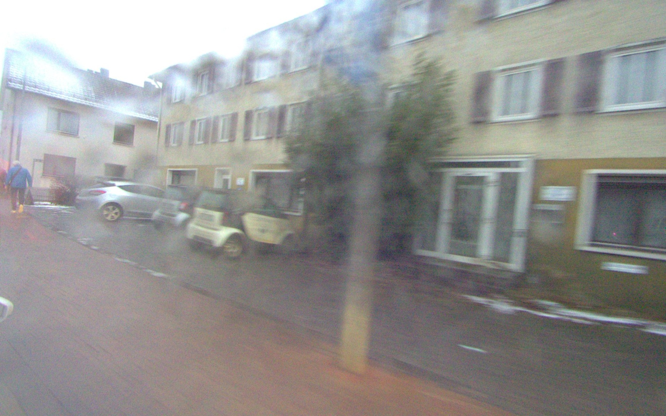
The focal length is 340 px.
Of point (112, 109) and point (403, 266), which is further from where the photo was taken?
point (112, 109)

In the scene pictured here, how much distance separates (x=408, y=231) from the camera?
25.5 feet

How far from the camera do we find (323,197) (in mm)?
8022

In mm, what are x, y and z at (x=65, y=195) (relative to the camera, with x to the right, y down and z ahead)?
(-13087, -1013, 16655)

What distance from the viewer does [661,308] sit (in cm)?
628

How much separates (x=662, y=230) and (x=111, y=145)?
27372 millimetres

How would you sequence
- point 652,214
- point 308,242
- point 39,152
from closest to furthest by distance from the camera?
point 652,214 < point 308,242 < point 39,152

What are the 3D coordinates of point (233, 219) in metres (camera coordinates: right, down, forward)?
(-2.28, 0.06, 7.73)

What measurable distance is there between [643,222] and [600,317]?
219cm

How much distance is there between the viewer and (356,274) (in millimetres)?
7490

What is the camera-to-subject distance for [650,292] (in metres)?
6.40

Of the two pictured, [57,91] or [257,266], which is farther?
[57,91]

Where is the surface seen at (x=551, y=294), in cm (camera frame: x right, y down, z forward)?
(451, 155, 711)

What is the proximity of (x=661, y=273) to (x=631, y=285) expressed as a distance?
49 cm

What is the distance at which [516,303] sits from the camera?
6.10m

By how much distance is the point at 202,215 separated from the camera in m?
8.00

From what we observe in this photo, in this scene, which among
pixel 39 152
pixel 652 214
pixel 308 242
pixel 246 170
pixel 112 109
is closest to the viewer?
pixel 652 214

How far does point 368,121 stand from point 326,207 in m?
5.18

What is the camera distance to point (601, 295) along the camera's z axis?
6.86 meters

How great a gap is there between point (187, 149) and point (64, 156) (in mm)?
9949

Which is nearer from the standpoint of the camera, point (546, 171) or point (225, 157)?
point (546, 171)

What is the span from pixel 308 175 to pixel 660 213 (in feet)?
24.4

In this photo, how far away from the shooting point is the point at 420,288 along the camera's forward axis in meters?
6.81
